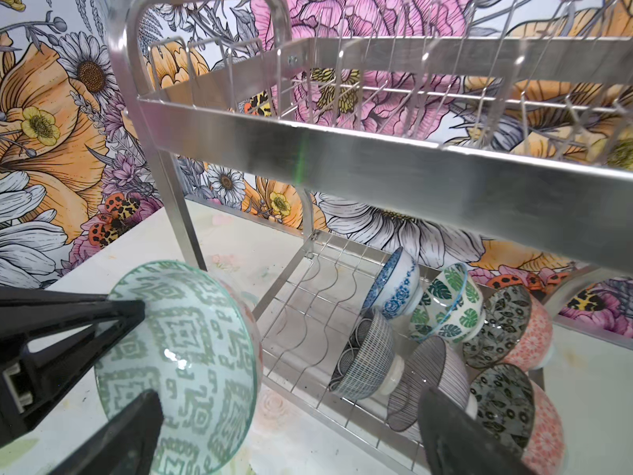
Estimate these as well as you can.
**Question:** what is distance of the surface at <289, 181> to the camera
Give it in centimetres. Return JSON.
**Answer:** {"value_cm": 14.4}

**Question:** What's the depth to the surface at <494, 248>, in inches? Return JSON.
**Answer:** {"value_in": 19.5}

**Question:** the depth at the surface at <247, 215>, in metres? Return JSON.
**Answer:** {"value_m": 0.720}

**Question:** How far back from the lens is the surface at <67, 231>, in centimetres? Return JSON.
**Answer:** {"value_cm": 54.9}

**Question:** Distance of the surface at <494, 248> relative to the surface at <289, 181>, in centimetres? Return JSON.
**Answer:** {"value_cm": 47.9}

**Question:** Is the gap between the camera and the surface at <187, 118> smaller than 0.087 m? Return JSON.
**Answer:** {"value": false}

